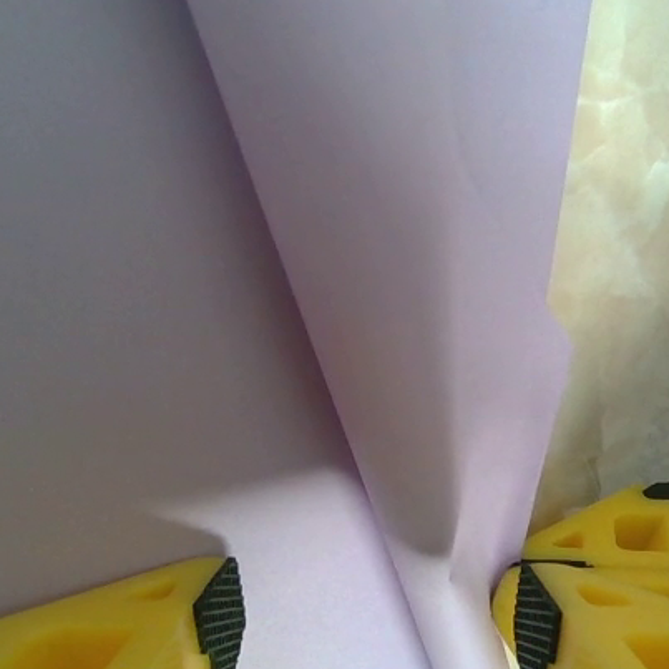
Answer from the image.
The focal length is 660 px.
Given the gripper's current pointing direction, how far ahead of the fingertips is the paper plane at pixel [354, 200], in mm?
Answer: approx. 17 mm
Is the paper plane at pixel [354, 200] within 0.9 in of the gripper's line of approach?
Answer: no
